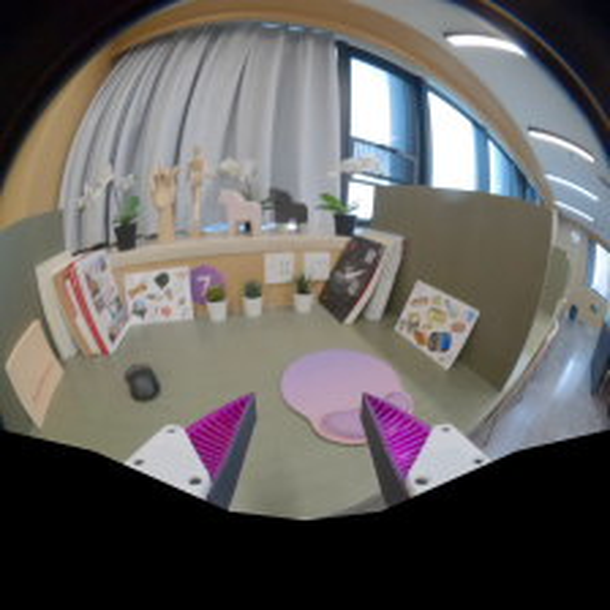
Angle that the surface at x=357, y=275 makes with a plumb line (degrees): 24
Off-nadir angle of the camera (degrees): 66
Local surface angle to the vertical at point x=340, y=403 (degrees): 86
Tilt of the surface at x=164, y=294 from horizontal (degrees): 81
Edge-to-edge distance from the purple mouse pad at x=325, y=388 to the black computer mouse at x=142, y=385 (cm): 23.2
